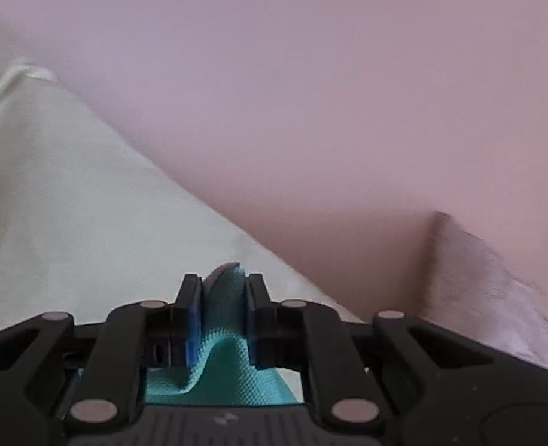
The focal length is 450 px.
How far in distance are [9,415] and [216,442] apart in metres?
0.030

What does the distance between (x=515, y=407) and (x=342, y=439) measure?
0.091 ft

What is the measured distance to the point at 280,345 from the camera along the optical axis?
10.5 centimetres

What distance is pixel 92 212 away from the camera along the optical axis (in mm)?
451

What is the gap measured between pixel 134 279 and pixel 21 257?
0.454 feet

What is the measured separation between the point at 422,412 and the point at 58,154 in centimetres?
48.1

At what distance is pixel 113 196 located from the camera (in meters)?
0.456

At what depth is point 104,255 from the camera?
45.0cm

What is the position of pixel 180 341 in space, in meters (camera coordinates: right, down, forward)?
(-0.022, 0.029, 0.103)

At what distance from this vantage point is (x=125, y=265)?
451 millimetres

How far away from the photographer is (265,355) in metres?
0.107

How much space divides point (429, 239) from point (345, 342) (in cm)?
58.3

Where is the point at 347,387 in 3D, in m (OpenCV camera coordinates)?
(0.012, 0.027, 0.068)

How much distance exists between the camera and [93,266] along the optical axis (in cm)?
44.8

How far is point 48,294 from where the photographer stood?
0.446 meters

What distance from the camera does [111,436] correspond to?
0.054m

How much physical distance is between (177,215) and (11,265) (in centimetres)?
20.7

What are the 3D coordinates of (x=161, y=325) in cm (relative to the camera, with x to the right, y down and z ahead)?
(-2.6, 2.5, 10.3)
